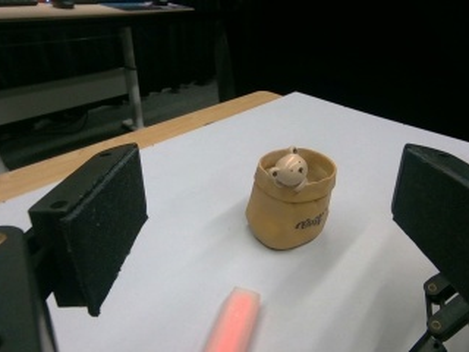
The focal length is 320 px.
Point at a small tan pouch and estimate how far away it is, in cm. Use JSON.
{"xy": [287, 210], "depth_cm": 29.2}
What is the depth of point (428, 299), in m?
0.203
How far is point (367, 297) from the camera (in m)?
0.279
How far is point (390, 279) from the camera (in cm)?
29.6
